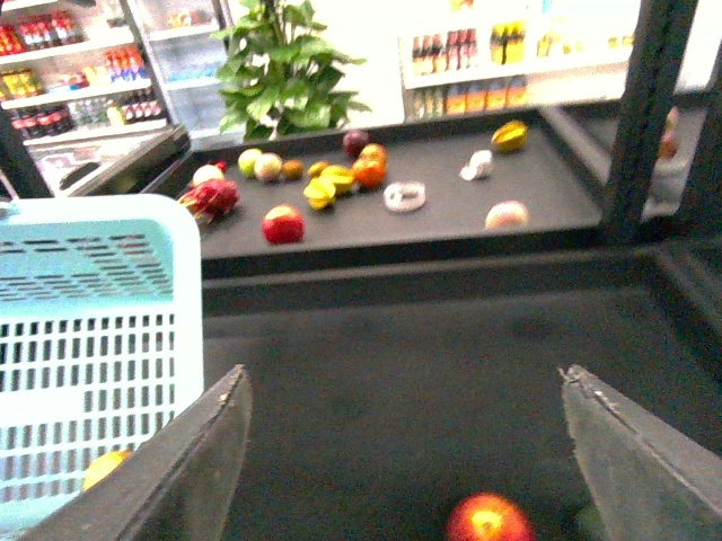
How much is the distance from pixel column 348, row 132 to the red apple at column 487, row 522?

1.275 m

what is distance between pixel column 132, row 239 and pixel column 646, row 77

0.657 m

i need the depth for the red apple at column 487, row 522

0.418 m

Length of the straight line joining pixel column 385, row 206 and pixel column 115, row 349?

0.757 m

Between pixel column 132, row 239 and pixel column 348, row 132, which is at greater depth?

pixel column 348, row 132

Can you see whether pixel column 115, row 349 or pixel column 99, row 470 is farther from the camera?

pixel column 115, row 349

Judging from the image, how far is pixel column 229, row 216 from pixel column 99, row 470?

0.870 m

